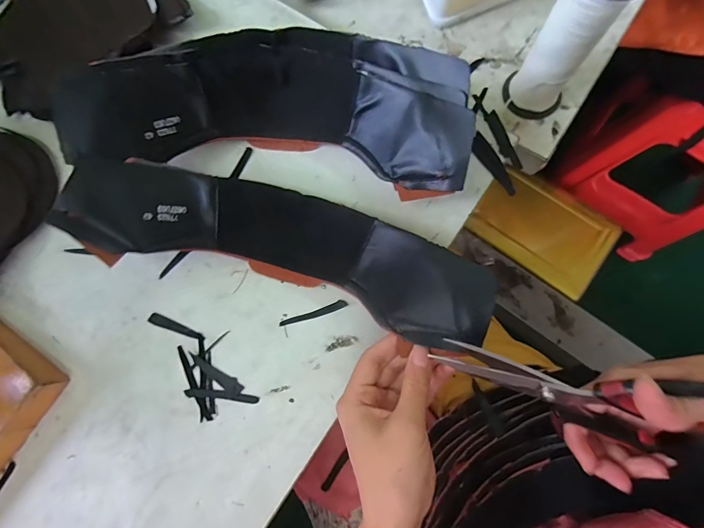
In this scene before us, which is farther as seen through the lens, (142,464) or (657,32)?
(657,32)

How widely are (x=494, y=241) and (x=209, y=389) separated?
747 millimetres

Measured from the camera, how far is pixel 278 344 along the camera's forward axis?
326 millimetres

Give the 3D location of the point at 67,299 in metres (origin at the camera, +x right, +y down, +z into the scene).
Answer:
(-0.261, 0.033, 0.344)

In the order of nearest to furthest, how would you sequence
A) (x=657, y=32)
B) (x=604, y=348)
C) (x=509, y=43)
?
(x=509, y=43) → (x=657, y=32) → (x=604, y=348)

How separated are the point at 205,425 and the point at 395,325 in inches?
7.34

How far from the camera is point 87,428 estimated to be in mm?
317

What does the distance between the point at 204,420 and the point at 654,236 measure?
1176 millimetres

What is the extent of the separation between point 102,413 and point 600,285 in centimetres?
131.9

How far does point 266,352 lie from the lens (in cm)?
32.6

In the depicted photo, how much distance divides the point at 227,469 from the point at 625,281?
125.0 centimetres

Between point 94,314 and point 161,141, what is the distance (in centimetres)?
16.7

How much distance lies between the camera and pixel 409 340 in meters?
0.262

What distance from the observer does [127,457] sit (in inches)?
12.30

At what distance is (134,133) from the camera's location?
12.30 inches

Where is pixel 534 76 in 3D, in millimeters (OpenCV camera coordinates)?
(170, -174, 348)

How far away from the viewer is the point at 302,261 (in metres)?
0.330

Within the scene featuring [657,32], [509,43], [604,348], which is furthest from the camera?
[604,348]

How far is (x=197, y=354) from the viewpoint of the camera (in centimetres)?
32.5

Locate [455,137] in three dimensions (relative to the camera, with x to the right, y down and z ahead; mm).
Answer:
(78, -95, 283)

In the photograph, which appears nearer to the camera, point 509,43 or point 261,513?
point 261,513

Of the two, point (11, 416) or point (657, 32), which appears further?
point (657, 32)

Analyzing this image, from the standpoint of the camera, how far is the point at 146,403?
0.322m
